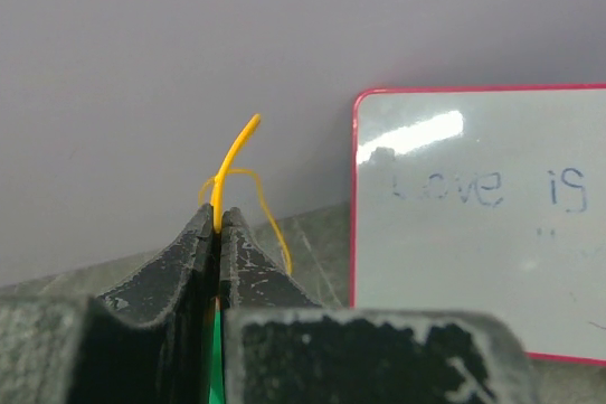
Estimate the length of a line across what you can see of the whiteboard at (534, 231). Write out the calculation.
Actual size ≈ 29.5 cm
Endpoints: (534, 87), (534, 356)
Apparent size = 356 - 87 = 269 px
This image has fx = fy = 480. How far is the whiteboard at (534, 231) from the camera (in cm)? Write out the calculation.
Distance from the camera = focal length * actual size / apparent size = 480 * 29.5 / 269 = 52.6 cm
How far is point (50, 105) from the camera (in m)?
0.505
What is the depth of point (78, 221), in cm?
64.2
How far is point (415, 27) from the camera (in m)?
0.520
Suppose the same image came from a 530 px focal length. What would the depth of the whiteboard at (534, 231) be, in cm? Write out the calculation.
Distance from the camera = focal length * actual size / apparent size = 530 * 29.5 / 269 = 58.1 cm
